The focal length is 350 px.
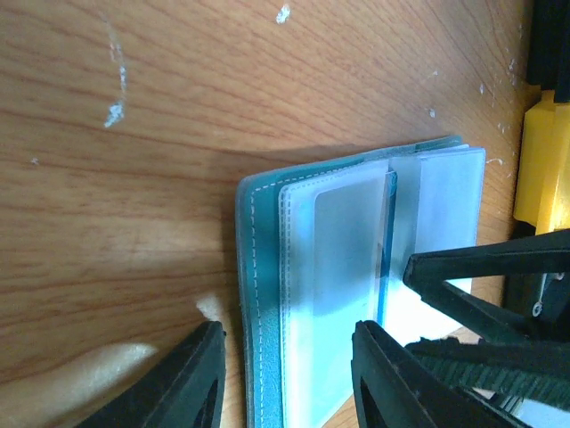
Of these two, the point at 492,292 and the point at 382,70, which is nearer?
the point at 382,70

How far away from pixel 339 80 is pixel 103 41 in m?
0.07

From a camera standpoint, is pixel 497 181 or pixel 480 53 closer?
pixel 480 53

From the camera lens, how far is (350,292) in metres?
0.12

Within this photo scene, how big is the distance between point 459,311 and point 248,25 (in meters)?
0.14

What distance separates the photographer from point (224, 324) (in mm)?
99

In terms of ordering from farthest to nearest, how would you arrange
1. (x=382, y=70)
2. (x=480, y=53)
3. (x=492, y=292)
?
(x=492, y=292)
(x=480, y=53)
(x=382, y=70)

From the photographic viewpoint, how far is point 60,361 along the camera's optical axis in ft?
0.23

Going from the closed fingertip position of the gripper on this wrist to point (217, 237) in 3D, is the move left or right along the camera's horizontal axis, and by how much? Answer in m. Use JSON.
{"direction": "left", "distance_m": 0.018}

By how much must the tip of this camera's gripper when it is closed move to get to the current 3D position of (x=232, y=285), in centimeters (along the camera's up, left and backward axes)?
(1.5, 1.5, -0.4)

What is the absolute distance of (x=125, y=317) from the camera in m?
0.08

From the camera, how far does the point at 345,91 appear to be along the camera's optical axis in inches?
4.64

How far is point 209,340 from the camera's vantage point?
83 millimetres

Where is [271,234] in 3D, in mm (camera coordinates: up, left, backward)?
(-5, 3, -90)

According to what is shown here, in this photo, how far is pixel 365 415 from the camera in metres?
0.08

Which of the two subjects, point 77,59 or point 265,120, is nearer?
point 77,59

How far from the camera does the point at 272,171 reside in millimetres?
93

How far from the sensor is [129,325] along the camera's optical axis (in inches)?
3.12

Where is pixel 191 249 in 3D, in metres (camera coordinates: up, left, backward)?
(-0.009, 0.023, -0.087)

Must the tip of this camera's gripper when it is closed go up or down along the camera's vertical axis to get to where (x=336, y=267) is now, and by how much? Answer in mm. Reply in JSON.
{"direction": "up", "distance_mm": 18}

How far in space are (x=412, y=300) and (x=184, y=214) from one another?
0.13 meters

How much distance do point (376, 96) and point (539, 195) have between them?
22.8 centimetres

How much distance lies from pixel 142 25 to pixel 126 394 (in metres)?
0.07

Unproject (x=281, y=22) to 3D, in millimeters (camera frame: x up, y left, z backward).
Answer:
(52, 0, -94)

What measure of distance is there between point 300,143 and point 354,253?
0.04 metres

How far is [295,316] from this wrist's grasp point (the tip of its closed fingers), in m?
0.01

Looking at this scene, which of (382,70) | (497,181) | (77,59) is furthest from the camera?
(497,181)
